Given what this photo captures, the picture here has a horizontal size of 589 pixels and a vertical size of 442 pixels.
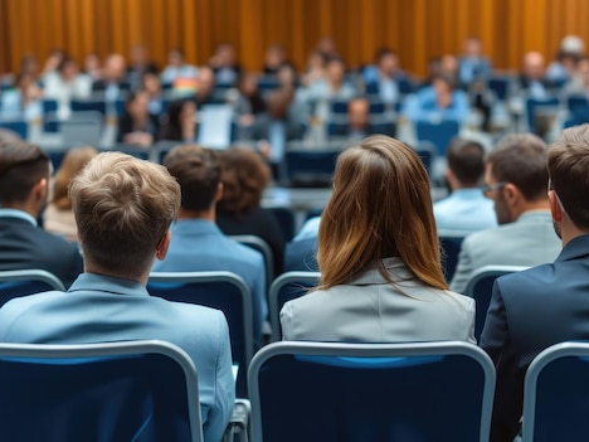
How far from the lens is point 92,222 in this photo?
2307mm

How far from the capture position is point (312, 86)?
47.7 feet

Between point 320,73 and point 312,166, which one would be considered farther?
point 320,73

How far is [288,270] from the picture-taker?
3.94 m

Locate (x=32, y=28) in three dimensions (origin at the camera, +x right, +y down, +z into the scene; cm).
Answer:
(-502, -368, 1975)

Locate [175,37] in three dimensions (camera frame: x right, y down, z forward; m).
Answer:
(-2.27, -3.51, 19.69)

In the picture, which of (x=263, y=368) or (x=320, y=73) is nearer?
(x=263, y=368)

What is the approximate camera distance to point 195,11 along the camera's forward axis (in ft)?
64.5

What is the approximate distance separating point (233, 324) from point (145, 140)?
23.6 ft

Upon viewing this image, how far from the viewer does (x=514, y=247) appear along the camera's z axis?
3.57m

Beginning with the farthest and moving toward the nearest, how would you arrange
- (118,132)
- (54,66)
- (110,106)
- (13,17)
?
(13,17), (54,66), (110,106), (118,132)

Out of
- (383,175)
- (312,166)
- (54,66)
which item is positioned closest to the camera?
(383,175)

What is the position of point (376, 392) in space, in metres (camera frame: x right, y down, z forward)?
(0.17, 0.35, 2.11)

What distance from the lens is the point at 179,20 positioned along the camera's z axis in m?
19.7

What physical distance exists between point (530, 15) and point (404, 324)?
684 inches

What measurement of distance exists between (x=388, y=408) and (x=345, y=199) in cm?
55

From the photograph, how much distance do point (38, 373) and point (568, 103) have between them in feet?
35.6

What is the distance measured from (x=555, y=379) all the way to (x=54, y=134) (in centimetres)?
932

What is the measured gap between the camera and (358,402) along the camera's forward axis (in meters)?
2.12

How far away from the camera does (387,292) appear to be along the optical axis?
2362 millimetres

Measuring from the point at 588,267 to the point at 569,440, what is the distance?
16.2 inches

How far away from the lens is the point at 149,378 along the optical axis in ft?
6.95

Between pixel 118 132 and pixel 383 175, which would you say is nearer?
pixel 383 175
